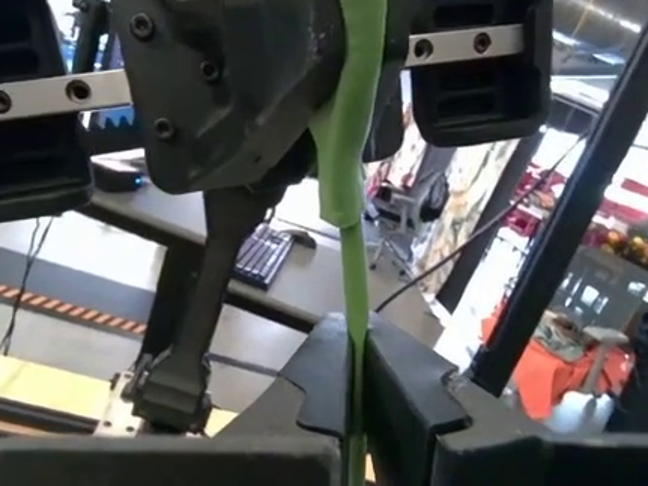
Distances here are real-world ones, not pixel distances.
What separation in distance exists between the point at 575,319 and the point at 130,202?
7.827ft

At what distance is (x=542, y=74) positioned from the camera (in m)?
0.158

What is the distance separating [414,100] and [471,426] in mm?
129

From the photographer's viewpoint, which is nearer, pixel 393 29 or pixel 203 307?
pixel 393 29

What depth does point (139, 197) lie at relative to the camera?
1.148 metres

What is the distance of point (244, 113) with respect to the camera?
0.099 m

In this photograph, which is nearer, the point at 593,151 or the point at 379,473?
the point at 379,473

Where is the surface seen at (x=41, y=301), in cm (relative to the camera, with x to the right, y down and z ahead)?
(-136.8, 28.4, 228.1)

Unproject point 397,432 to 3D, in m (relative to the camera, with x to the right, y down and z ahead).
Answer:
(0.011, 0.028, 0.072)

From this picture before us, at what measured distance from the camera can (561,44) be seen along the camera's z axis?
4047mm

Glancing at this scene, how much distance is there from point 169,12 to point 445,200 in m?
4.850

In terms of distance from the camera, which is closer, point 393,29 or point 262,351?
point 393,29

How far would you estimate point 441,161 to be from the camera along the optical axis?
16.108ft

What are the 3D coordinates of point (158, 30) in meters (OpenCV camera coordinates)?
(-0.038, -0.049, 0.112)

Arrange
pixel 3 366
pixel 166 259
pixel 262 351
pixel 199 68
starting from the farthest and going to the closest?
pixel 262 351 > pixel 166 259 > pixel 3 366 > pixel 199 68

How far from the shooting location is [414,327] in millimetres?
3791

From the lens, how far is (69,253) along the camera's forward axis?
9.358ft

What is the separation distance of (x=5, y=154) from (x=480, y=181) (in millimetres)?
4451

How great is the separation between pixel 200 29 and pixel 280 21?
4.0 centimetres

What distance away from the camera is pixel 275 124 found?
0.091 metres

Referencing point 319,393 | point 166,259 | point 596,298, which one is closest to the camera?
point 319,393

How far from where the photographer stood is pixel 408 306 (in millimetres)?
4202

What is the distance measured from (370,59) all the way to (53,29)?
0.101 m
